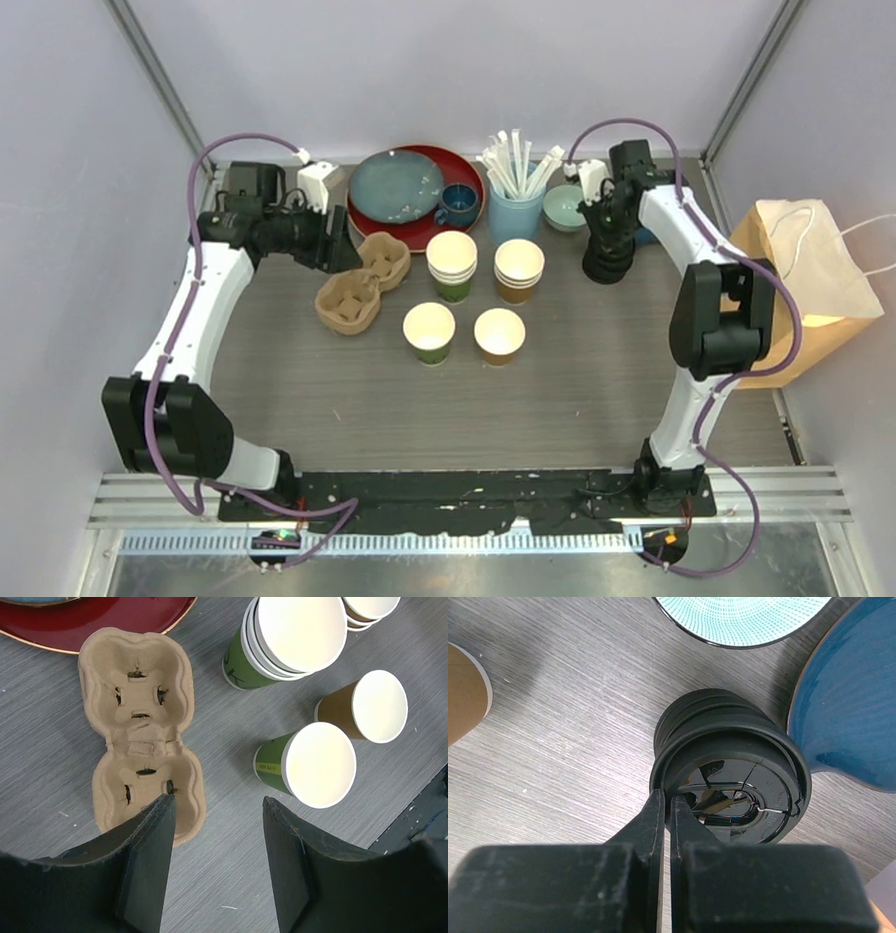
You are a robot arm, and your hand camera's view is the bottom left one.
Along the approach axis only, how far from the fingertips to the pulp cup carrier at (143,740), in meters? 0.099m
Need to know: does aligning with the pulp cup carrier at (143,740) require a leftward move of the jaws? Yes
